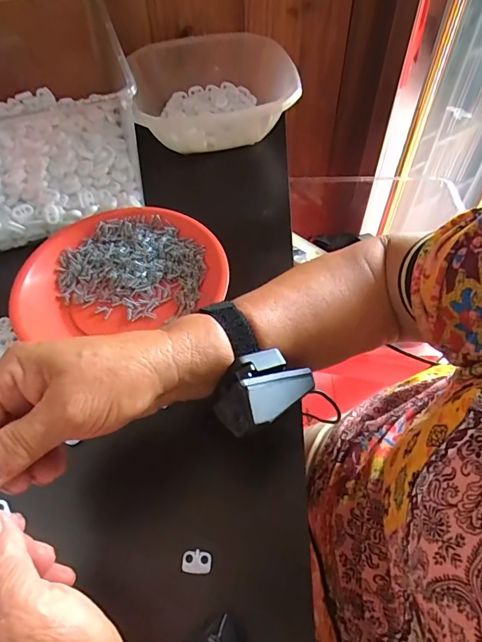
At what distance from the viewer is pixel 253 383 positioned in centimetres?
24.6

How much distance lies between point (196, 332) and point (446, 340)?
0.166 metres

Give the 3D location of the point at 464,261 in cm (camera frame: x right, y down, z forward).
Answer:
(13.3, -3.6, 24.7)

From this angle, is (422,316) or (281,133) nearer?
(422,316)

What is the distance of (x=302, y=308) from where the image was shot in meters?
0.294

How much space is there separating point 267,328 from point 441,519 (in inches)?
5.70

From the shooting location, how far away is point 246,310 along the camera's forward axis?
11.07 inches

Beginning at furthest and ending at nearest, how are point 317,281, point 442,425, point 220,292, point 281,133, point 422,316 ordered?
point 281,133 > point 220,292 > point 317,281 > point 422,316 > point 442,425

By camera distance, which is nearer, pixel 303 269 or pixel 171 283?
pixel 303 269

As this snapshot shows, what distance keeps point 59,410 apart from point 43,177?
0.338m

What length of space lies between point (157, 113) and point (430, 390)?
0.499 metres

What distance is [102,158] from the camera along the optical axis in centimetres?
48.9

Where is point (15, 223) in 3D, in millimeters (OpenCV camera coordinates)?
(-232, -100, 425)

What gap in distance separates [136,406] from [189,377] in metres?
0.037

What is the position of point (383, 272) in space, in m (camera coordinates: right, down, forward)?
(0.109, -0.038, 0.318)

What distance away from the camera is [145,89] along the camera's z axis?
55.9 centimetres

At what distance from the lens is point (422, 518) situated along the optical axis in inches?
8.81

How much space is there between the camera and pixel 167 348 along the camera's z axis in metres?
0.243

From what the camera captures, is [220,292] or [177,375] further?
[220,292]

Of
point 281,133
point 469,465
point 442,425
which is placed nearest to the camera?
point 469,465

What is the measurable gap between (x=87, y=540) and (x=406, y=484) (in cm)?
27.4

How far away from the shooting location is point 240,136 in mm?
534

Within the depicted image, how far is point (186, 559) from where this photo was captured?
10.79 inches
